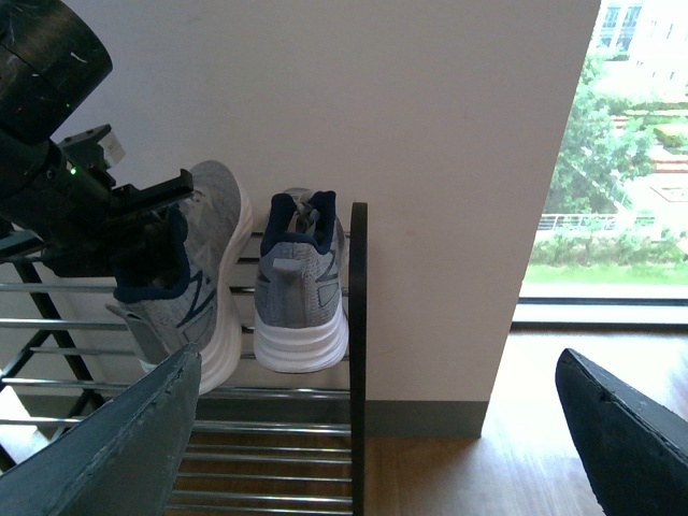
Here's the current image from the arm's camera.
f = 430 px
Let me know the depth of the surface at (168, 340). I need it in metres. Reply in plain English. Seen from the camera, the surface at (168, 340) lies at a depth of 0.336 metres.
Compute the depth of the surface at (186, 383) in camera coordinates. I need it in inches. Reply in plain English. The camera sees the surface at (186, 383) at a depth of 3.6 inches.
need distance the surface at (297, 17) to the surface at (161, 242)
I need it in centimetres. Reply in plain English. A straight line from the surface at (297, 17) to the surface at (161, 242) would be 28.6 centimetres long.
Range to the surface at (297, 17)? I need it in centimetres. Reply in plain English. The surface at (297, 17) lies at roughly 44.5 centimetres from the camera.
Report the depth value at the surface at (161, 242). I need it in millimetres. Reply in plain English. The surface at (161, 242) appears at a camera distance of 318 millimetres.
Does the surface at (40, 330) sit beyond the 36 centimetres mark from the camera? yep
